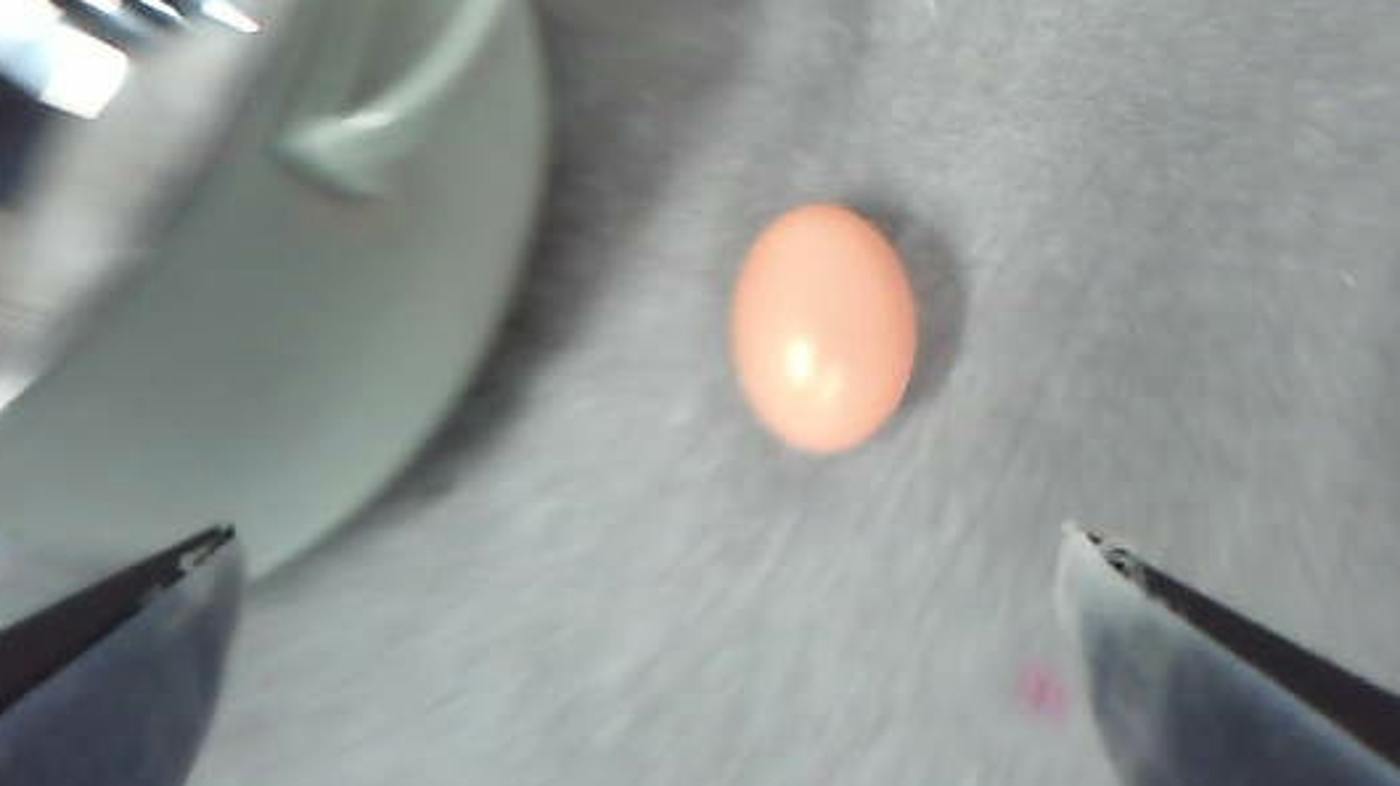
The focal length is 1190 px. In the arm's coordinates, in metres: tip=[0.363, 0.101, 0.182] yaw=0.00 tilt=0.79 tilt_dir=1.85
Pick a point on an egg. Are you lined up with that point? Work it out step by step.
Egg: pixel (827, 308)
Where the gripper would land if lowered vertically: (856, 687)
Offset right in the image ~ 0.002 m
Offset up in the image ~ 0.079 m
Image right, in the arm's axes = (cos(yaw), sin(yaw)) = (cos(0.00), sin(0.00)) = (1.000, 0.000)
Image up, in the arm's axes = (-sin(yaw), cos(yaw)) = (0.000, 1.000)
Move = offset right * image right + offset up * image up = 0.002 * (1.000, 0.000) + 0.079 * (0.000, 1.000) = (0.002, 0.079) m
New position = tip + move = (0.363, 0.101) + (0.002, 0.079) = (0.365, 0.180) m
Distance to move = sqrt(0.002**2 + 0.079**2) = 0.079 m
Lined up (within 0.02 m)? 0.079 >= 0.02, so no
